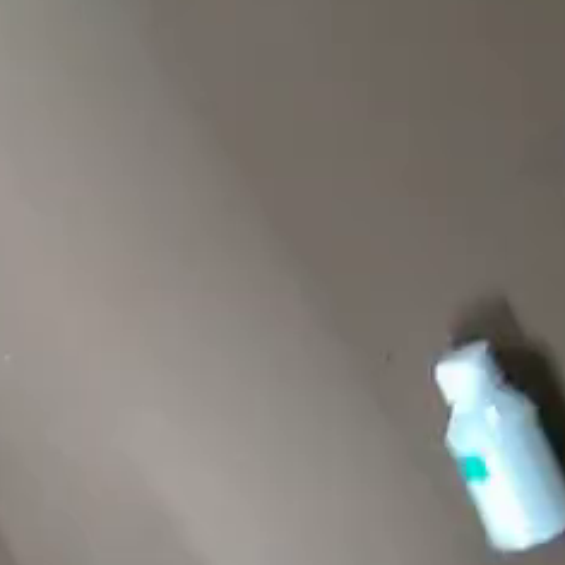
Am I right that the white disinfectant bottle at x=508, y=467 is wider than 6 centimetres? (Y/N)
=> N.
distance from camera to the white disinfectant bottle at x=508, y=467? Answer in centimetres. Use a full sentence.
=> The white disinfectant bottle at x=508, y=467 sits 45.5 centimetres from the camera.
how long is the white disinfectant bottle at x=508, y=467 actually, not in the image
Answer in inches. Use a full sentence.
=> The span of the white disinfectant bottle at x=508, y=467 along its longest direction is 4.1 inches.
